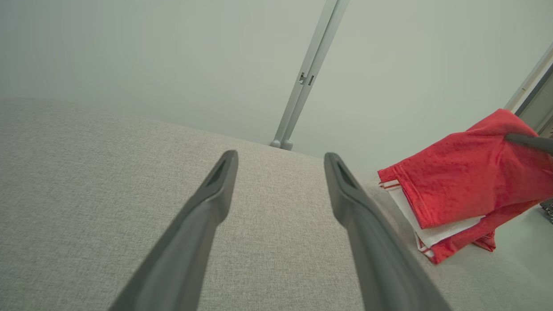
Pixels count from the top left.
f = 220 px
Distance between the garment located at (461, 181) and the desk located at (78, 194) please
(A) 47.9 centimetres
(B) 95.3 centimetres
A
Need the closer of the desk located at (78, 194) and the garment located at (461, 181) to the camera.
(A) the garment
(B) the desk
B
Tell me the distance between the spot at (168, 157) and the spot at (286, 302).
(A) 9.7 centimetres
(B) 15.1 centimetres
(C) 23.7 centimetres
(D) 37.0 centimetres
C
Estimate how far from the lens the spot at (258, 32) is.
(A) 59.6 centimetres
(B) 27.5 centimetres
A
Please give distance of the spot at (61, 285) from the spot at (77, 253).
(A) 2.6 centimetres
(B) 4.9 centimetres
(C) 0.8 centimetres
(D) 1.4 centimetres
A
